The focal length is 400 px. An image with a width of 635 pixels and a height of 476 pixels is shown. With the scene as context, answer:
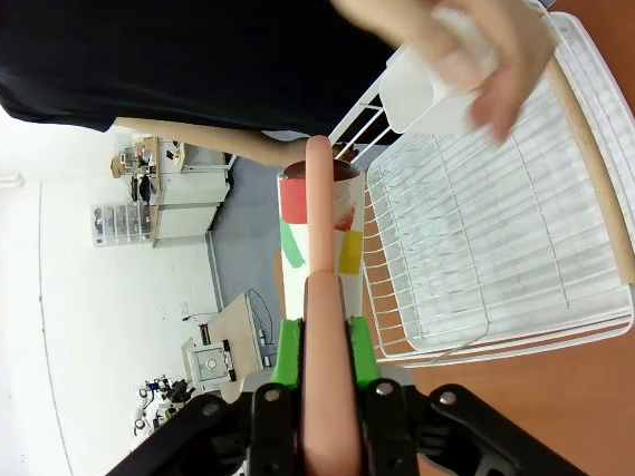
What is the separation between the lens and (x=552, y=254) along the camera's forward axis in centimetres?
39.3

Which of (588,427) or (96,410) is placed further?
(96,410)

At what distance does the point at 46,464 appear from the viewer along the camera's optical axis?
377.3cm

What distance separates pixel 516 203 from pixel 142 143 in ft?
18.177

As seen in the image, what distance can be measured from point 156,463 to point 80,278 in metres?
5.732

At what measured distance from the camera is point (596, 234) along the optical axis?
344mm

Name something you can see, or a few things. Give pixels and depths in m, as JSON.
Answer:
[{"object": "pink handle", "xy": [320, 252], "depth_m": 0.174}]

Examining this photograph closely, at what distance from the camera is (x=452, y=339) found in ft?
1.786

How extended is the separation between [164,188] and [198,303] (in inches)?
68.64

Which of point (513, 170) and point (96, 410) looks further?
point (96, 410)

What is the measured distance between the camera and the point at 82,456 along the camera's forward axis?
406.0 cm

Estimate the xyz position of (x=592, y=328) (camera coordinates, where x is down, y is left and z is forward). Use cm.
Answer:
(8.3, -25.4, 30.6)

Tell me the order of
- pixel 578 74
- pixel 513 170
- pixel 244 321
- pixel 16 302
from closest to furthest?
pixel 578 74 → pixel 513 170 → pixel 244 321 → pixel 16 302

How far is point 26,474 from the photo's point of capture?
356.0cm

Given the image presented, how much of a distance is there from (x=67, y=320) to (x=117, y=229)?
1480 millimetres

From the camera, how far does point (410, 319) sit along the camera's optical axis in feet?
2.061

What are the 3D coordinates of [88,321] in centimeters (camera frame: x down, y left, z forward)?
(109.4, 306.5, 471.2)

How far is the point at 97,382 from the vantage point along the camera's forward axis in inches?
177.88
